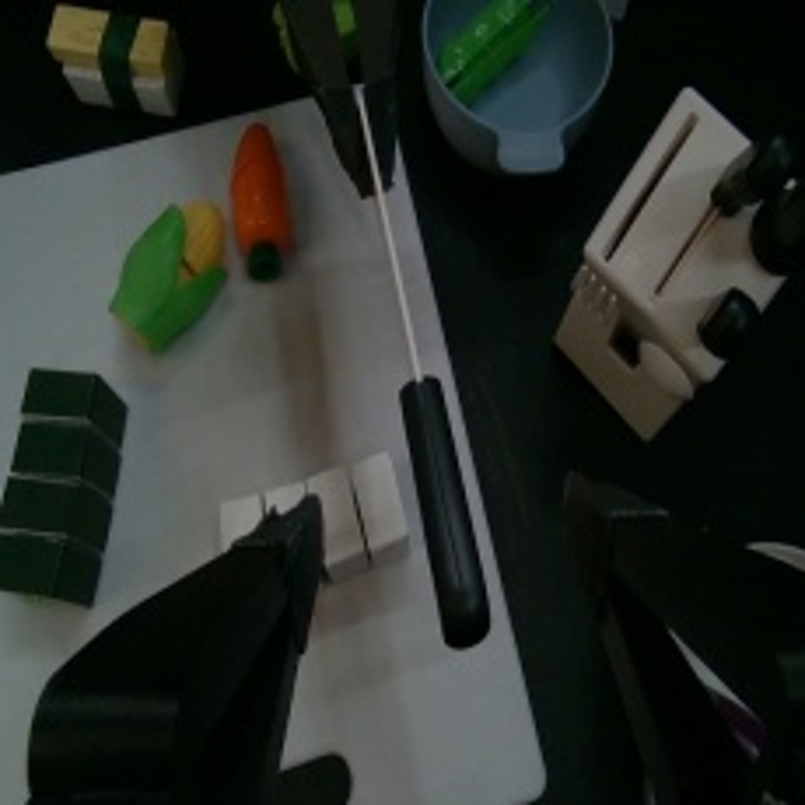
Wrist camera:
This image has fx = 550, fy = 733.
Question: For reaching the carrot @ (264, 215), does the white cutting board @ (302, 376) go up or down in the picture?
Answer: up

Question: Would a finger opening of 20 mm be too small for the carrot?
Answer: Yes.

